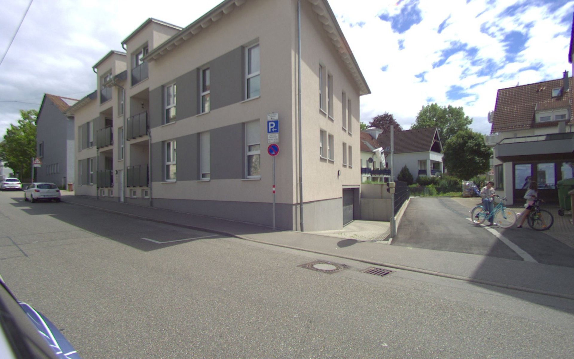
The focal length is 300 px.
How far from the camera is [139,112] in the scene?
19.1 m

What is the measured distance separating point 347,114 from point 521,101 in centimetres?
2840

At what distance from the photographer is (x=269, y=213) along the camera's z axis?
406 inches

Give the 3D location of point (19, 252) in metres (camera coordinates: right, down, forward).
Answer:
(-5.97, 1.62, 6.78)

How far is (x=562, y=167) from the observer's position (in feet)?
54.0

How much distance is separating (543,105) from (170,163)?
36898mm

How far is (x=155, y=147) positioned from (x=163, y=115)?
70.6 inches

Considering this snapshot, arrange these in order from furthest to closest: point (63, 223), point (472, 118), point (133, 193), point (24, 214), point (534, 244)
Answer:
point (472, 118) → point (133, 193) → point (24, 214) → point (63, 223) → point (534, 244)

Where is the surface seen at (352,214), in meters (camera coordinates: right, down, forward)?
(4.77, 2.42, 20.47)

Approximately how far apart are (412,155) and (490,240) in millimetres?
47469

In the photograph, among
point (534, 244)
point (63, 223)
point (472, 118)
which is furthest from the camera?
point (472, 118)

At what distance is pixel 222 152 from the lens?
12216mm

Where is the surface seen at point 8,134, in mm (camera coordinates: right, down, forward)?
(-50915, -7896, 55364)

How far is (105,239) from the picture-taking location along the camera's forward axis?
843 cm

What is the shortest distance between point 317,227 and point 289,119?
4.52 m

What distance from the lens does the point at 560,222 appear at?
9722 mm

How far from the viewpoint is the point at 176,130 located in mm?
14721

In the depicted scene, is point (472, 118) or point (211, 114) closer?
point (211, 114)

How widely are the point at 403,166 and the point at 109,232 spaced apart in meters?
50.1

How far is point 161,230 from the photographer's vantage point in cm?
1047

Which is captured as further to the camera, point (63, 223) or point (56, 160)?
point (56, 160)

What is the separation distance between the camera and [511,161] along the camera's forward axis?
707 inches

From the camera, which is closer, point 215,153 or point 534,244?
point 534,244
